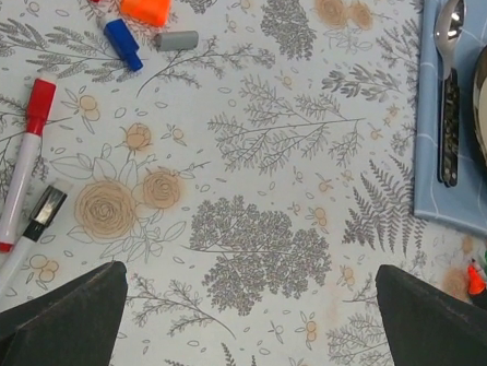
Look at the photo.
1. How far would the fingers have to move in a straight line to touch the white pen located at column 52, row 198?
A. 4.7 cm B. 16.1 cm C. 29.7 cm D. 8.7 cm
B
